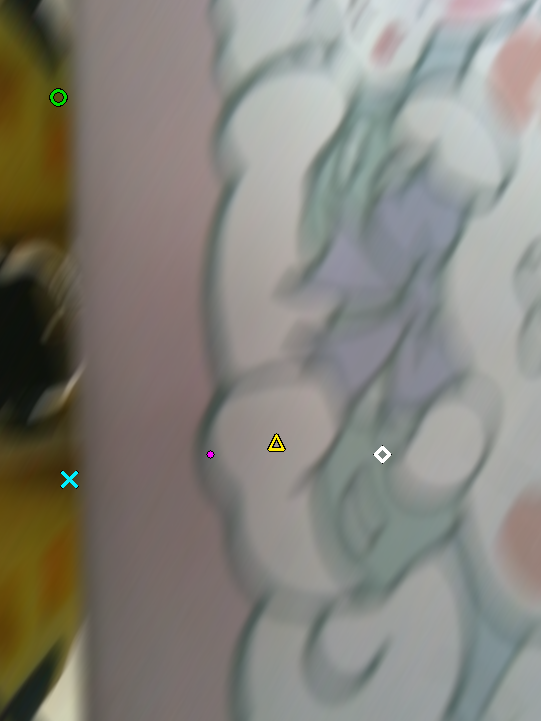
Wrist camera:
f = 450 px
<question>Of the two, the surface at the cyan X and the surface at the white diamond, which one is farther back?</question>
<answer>the surface at the cyan X</answer>
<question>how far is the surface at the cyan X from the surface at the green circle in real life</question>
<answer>0.06 meters</answer>
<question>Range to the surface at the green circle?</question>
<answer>0.06 meters</answer>
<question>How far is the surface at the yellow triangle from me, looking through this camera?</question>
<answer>0.04 meters</answer>
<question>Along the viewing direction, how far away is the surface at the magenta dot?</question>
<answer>0.04 meters</answer>
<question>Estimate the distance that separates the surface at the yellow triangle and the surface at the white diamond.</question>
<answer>0.01 meters</answer>
